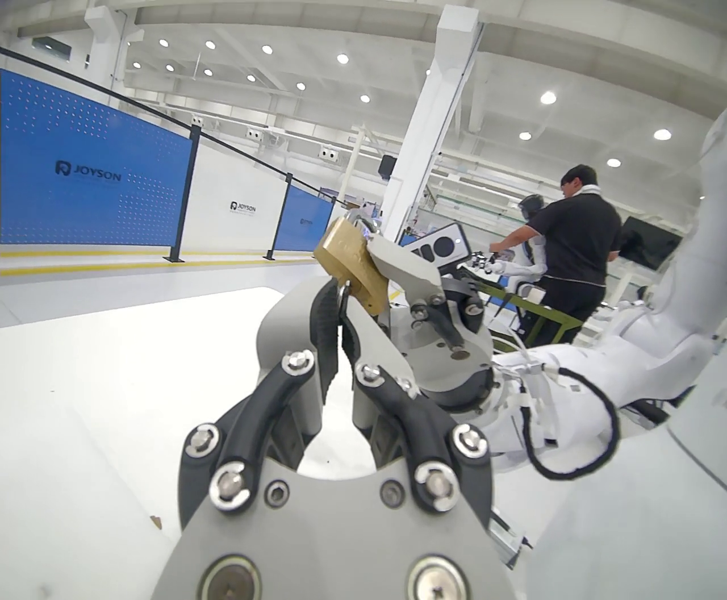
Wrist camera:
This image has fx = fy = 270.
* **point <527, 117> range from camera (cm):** 440.9
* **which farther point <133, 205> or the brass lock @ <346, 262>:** point <133, 205>
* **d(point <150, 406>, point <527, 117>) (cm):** 625.7
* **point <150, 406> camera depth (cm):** 30.4
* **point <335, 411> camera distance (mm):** 413
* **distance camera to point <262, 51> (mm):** 5010
